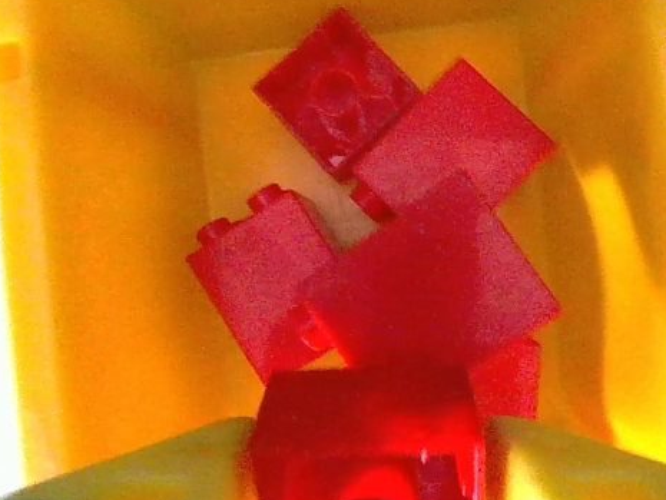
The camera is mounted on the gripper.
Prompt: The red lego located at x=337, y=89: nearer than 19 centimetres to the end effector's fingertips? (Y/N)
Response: Y.

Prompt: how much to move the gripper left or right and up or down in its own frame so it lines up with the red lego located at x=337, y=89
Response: The alignment correction needed for the red lego located at x=337, y=89 in the gripper's own frame is 8 millimetres to the left and 43 millimetres up.

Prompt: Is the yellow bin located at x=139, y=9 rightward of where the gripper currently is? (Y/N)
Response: N.

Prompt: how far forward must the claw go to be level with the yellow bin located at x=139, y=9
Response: Roughly 66 millimetres ahead of the tips.

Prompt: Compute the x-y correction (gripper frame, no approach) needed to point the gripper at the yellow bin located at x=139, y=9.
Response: It's 52 millimetres to the left and 63 millimetres up in the gripper's frame.

